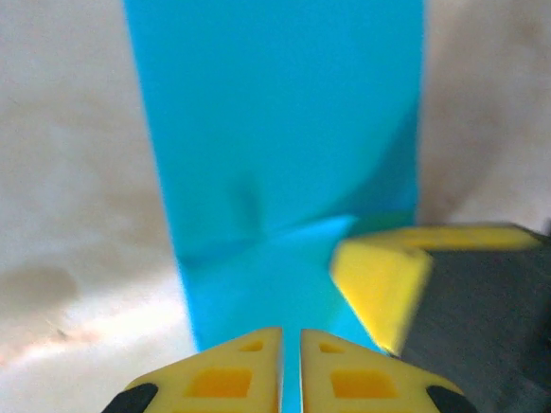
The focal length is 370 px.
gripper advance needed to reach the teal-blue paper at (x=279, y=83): 5 cm
